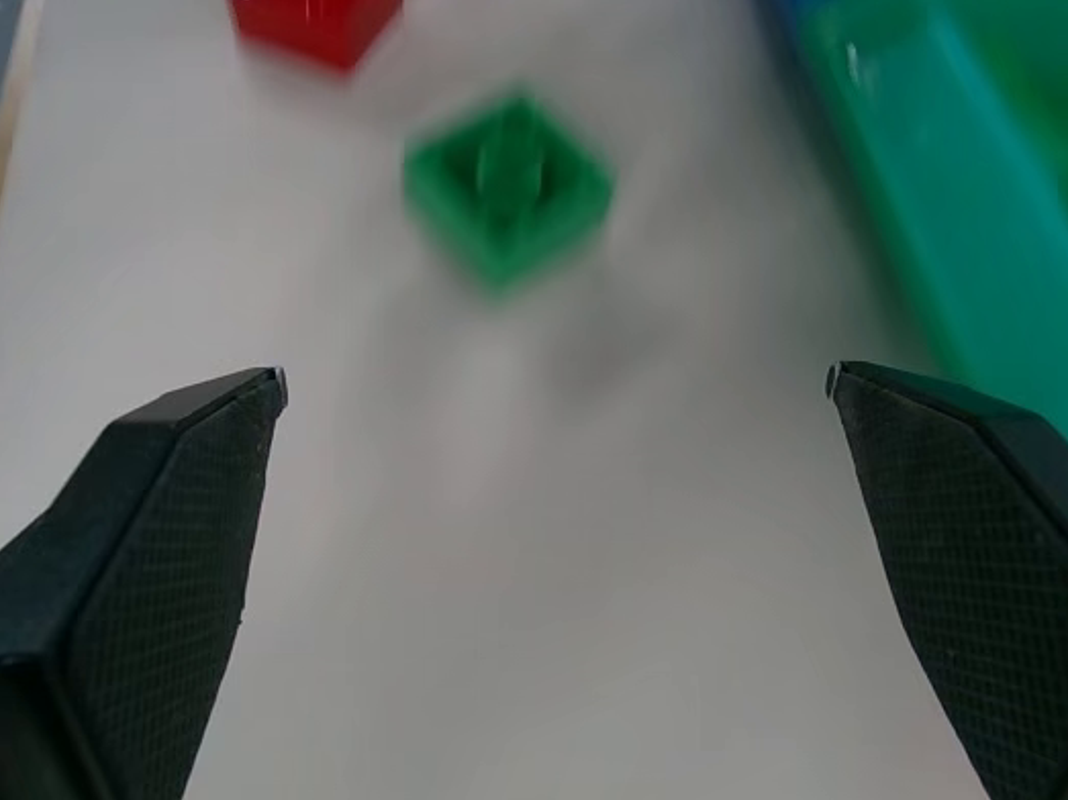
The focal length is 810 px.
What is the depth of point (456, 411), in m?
0.175
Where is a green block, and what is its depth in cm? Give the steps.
Position in the image: (507, 186)
Edges: (438, 240), (569, 135)
Apparent span = √((569 - 438)² + (240 - 135)²) = 168 px
Real span ≈ 4.1 cm
Depth = focal length × real span / apparent span = 810 × 4.1 / 168 = 19.8 cm
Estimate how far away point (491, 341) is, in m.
0.184
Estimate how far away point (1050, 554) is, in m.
0.064
